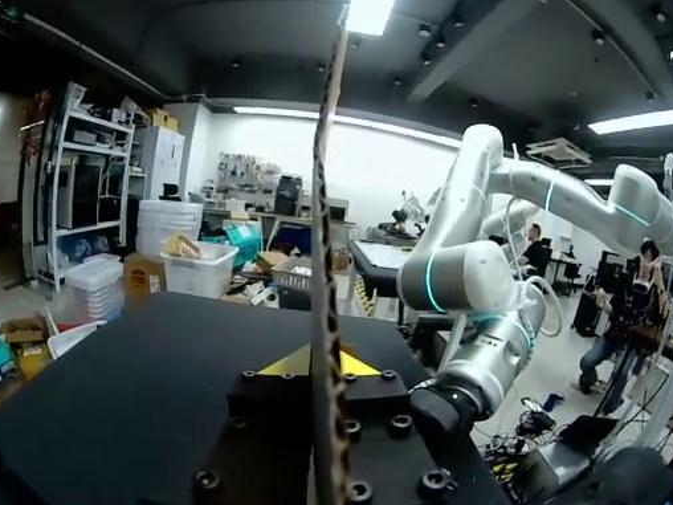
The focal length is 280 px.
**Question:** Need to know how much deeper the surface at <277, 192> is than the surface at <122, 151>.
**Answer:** 2.01 m

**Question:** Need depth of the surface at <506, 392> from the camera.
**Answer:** 0.28 m

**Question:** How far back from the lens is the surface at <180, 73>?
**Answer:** 3.49 m

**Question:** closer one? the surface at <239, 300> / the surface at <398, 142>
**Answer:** the surface at <239, 300>

